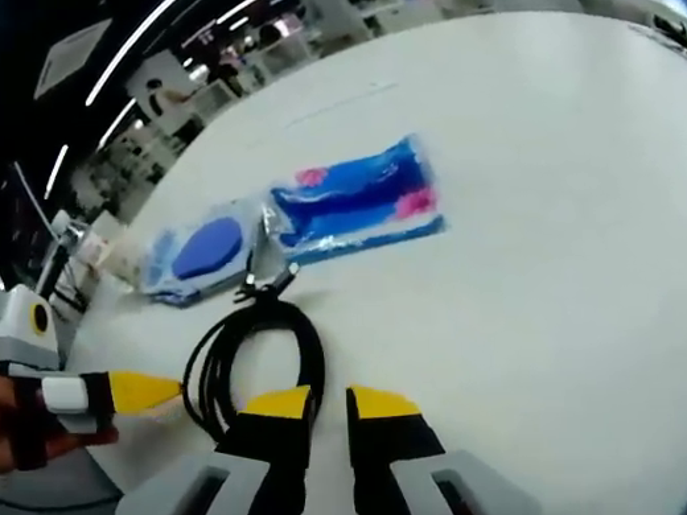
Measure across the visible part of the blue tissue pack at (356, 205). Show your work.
Physical size ~ 13.8 cm
Opposite edges: (267, 234), (432, 181)
Size in pixels = sqrt((432 - 267)**2 + (234 - 181)**2) = 173 px
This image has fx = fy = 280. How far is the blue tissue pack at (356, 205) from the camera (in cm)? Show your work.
Distance = focal length * physical size / size in pixels = 280 * 13.8 / 173 = 22.3 cm
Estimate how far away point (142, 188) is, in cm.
395.0
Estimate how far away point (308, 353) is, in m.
0.15
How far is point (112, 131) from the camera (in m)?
3.51
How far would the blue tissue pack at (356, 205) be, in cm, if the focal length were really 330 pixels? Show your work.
Distance = focal length * physical size / size in pixels = 330 * 13.8 / 173 = 26.3 cm
